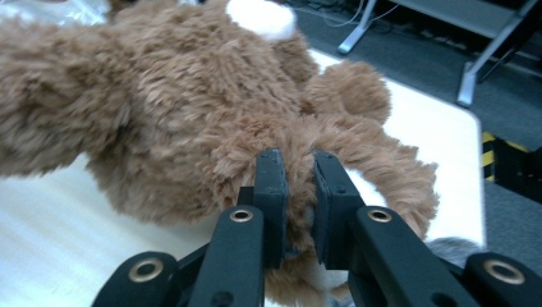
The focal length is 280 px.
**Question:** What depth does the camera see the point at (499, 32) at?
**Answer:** Around 161.1 cm.

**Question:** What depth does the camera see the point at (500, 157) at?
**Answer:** Around 133.6 cm.

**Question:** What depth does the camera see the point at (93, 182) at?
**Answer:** Around 28.3 cm.

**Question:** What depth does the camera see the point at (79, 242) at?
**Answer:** Around 24.6 cm.

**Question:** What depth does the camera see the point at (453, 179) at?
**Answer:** Around 36.1 cm.

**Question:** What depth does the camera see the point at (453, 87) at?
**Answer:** Around 170.5 cm.

